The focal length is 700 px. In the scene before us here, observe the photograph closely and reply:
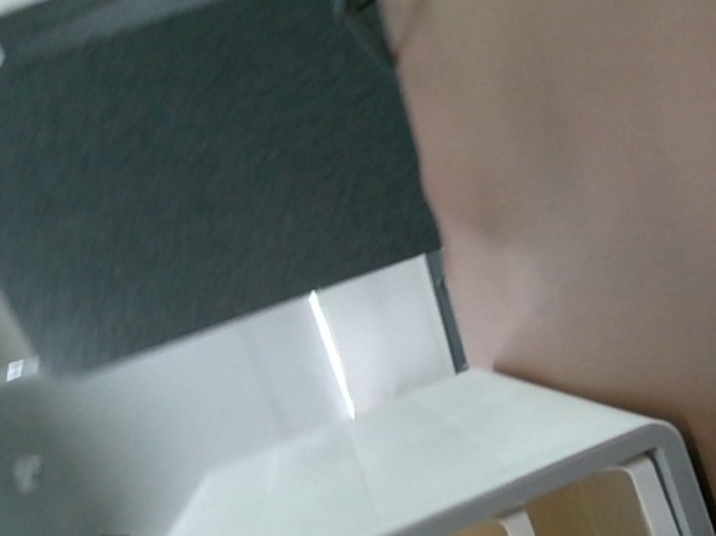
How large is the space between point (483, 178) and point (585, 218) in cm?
15.9

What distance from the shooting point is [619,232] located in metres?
0.330

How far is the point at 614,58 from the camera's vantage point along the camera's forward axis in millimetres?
289

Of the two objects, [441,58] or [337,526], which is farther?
[441,58]

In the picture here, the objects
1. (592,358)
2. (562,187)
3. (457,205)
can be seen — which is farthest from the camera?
(457,205)

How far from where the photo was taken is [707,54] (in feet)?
0.754

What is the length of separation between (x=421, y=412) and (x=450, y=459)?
6.06 inches

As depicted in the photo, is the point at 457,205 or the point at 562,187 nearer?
the point at 562,187

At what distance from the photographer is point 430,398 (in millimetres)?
586

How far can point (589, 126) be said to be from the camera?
328 millimetres

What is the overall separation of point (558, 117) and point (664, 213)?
94 mm

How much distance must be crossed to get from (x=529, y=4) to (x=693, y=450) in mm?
232

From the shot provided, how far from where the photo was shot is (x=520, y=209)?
45.7 cm

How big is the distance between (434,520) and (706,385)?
0.437 feet

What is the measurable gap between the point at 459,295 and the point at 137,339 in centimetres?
231.5

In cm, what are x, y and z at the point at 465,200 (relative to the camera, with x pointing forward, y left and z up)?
(58.4, -8.9, 5.6)

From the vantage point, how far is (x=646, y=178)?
0.956ft

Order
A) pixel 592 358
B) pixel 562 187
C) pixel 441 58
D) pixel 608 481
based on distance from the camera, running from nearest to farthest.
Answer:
1. pixel 608 481
2. pixel 562 187
3. pixel 592 358
4. pixel 441 58

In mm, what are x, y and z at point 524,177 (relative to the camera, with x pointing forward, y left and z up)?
(431, -103, 56)

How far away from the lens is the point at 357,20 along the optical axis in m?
0.682

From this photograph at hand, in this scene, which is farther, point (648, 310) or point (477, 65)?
point (477, 65)

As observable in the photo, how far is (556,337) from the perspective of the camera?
46.7cm

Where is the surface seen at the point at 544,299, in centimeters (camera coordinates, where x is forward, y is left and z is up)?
(46.8, -12.6, -2.1)
